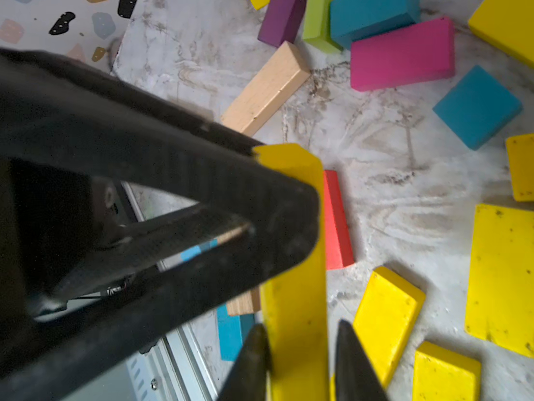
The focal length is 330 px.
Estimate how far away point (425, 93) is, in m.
0.194
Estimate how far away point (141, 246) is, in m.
0.098
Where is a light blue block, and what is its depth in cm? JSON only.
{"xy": [478, 107], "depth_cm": 16.3}
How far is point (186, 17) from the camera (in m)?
0.360
